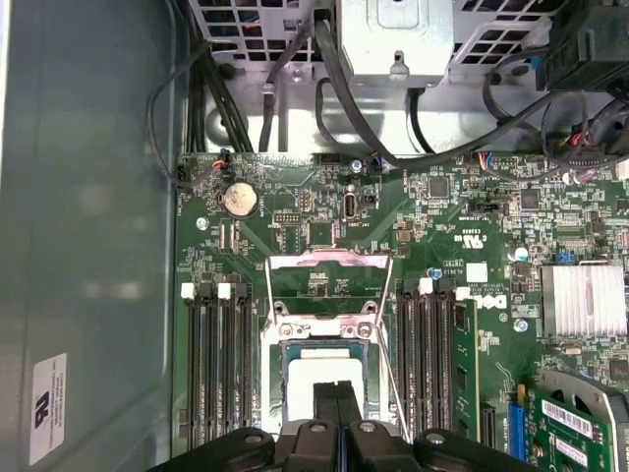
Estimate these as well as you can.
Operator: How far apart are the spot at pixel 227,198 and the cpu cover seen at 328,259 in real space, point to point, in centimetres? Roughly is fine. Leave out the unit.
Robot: 7
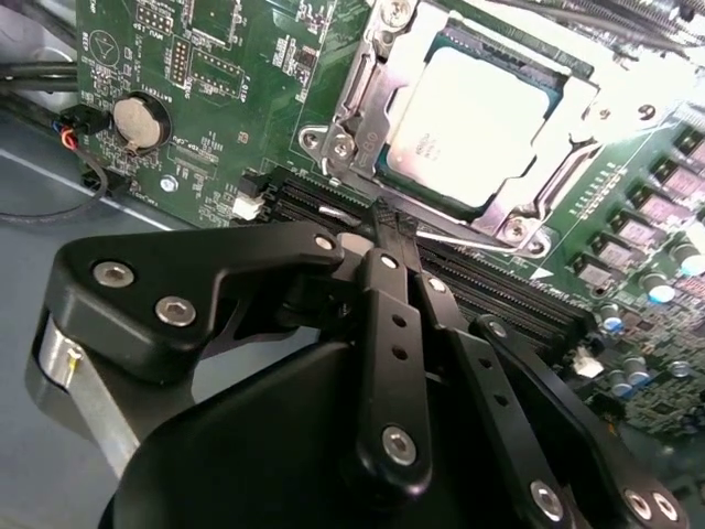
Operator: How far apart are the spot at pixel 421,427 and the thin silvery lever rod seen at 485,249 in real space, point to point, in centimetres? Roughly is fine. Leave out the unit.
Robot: 12
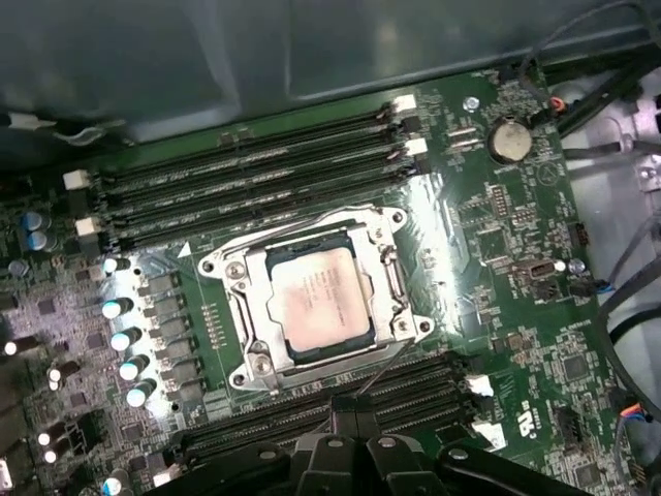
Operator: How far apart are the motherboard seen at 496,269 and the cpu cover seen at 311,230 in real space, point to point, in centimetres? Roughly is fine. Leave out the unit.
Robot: 10
